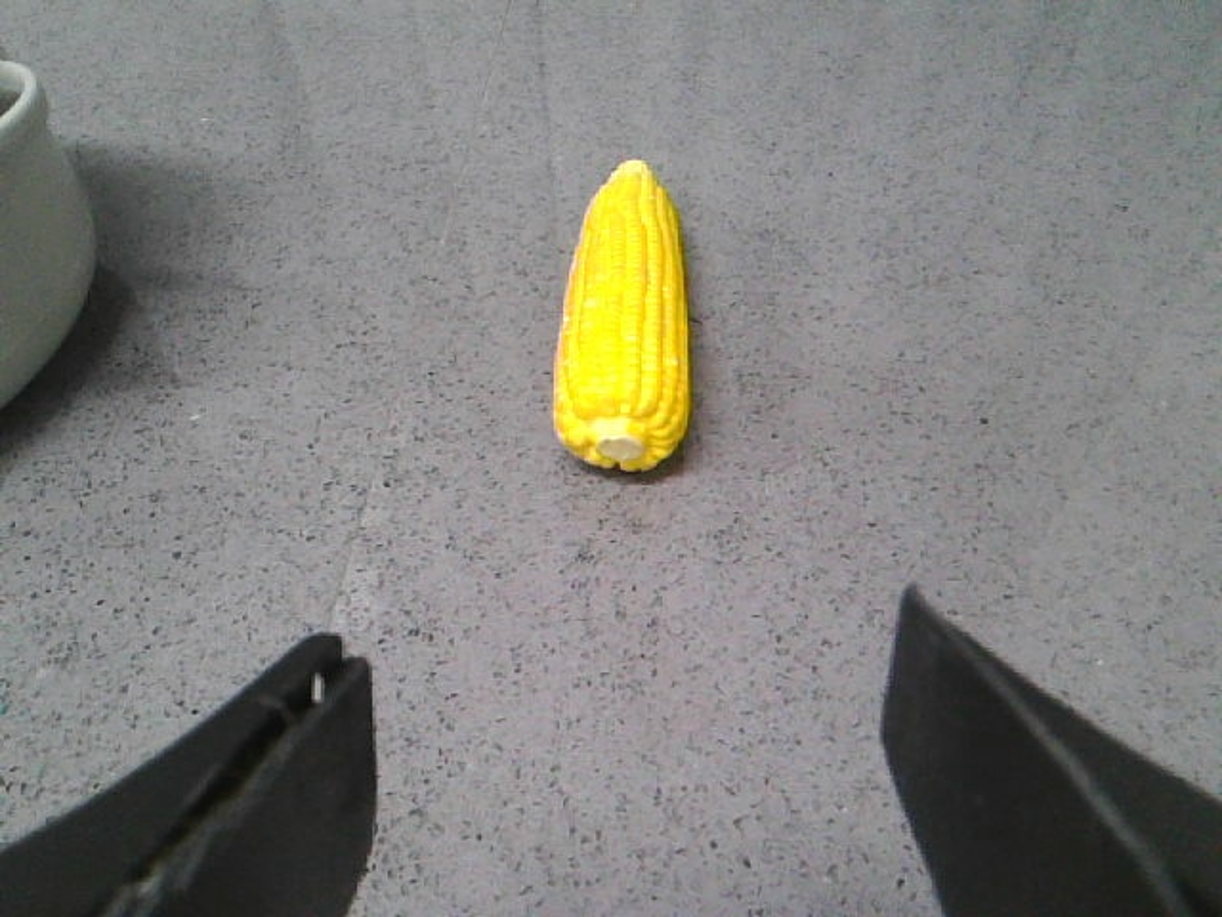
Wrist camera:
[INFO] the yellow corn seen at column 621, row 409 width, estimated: 4.8cm
